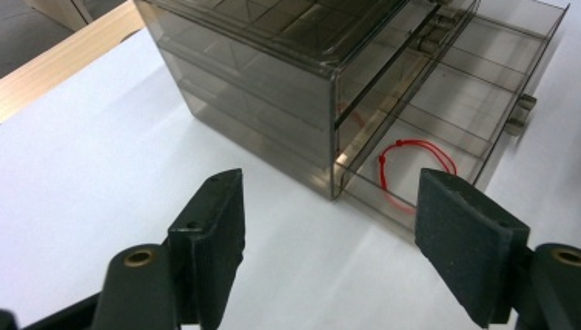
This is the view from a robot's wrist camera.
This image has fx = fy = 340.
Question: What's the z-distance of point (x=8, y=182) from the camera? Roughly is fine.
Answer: 26 cm

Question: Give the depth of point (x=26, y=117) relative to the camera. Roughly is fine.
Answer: 29 cm

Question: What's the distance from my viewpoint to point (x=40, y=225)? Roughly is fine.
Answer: 23 cm

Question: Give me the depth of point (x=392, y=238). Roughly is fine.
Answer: 20 cm

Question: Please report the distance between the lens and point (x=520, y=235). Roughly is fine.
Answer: 6 cm

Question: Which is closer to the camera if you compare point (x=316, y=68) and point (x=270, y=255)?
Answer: point (x=316, y=68)

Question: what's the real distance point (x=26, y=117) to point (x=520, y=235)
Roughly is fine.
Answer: 36 cm

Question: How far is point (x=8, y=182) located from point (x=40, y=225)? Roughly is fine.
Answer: 5 cm

